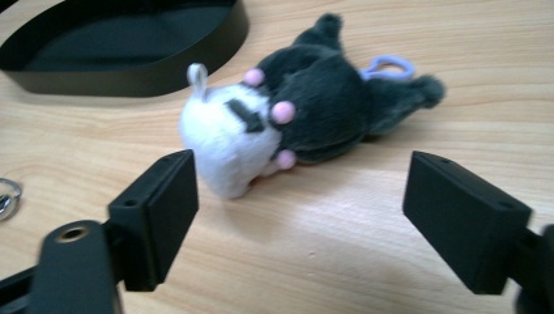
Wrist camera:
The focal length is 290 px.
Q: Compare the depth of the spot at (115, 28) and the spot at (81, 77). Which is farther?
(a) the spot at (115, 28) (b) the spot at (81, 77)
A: (a)
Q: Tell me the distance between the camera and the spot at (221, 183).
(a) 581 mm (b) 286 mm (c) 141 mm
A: (c)
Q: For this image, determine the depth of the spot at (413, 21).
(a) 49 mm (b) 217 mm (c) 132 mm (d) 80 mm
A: (b)
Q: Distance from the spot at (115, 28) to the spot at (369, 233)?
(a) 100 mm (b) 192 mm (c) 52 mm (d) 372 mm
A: (d)
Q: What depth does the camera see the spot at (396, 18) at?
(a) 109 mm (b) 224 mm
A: (b)
